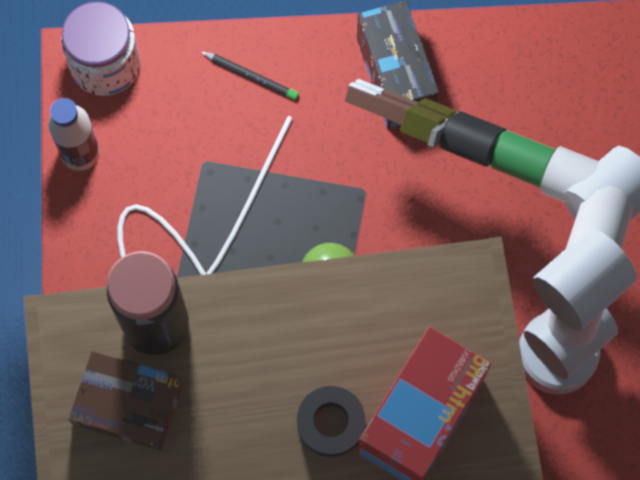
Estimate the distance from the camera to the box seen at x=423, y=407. 1.39 m from the camera.
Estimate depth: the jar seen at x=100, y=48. Estimated at 1.87 m.
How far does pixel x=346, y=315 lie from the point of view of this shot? Approximately 1.49 m.
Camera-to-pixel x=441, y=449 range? Depth: 1.42 m.
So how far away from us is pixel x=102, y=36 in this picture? 1.87 m from the camera.
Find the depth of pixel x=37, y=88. Looks like 2.91 m.
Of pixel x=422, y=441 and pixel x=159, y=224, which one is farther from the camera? Pixel x=159, y=224 is further.
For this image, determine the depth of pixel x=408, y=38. 1.90 m, roughly.
